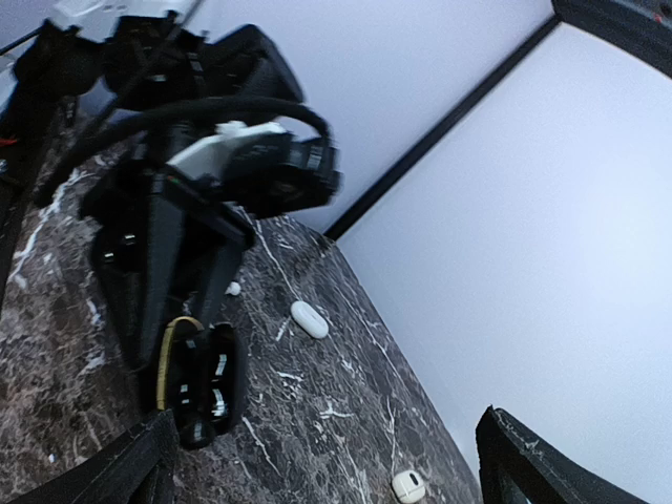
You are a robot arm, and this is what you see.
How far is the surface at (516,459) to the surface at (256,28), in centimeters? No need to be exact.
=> 26
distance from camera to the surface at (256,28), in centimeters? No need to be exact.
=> 21
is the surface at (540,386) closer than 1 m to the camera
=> Yes.
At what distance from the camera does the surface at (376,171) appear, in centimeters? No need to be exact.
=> 92
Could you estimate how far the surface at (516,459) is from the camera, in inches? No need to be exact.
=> 3
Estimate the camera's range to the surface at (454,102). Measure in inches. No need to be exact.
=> 34
